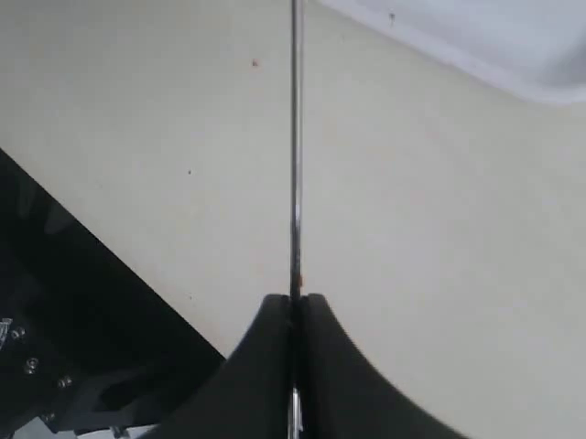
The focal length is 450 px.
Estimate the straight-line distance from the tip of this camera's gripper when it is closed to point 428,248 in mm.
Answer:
128

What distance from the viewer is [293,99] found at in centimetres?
24.2

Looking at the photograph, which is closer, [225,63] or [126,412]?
[225,63]

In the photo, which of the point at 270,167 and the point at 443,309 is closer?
the point at 443,309

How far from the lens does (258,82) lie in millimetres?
249

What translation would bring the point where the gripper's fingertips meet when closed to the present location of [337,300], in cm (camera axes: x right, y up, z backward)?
(2.4, -2.2, -13.5)

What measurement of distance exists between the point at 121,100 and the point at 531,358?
273 millimetres

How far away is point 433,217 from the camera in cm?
22.5

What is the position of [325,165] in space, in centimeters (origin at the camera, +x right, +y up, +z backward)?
(1.8, 2.0, -24.2)

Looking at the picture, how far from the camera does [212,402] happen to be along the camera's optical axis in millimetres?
70

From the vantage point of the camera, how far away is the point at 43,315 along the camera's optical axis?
0.336m

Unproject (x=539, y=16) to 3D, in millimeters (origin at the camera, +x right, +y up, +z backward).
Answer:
(104, 77, -190)

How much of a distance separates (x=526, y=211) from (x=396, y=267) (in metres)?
0.067

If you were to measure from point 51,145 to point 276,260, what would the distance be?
18.5cm

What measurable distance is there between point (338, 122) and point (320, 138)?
13mm

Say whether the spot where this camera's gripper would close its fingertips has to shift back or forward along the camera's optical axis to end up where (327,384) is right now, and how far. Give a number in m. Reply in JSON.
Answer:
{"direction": "back", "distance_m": 0.045}

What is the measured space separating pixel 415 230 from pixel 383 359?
0.252 ft

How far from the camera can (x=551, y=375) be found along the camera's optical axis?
0.712ft

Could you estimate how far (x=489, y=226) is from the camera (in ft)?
0.706

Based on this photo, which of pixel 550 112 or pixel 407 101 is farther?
pixel 407 101

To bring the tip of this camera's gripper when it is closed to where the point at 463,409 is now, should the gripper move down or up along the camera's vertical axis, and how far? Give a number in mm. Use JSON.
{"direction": "down", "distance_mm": 75}

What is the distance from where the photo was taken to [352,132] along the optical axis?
9.16 inches

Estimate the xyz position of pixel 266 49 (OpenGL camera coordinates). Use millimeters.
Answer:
(-13, 81, -243)

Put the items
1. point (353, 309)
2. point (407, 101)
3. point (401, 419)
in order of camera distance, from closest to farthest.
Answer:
point (401, 419)
point (407, 101)
point (353, 309)

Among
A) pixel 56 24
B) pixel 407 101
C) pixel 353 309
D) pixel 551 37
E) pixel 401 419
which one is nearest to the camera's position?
pixel 401 419

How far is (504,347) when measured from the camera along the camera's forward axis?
22.3cm

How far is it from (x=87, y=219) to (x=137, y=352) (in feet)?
0.377
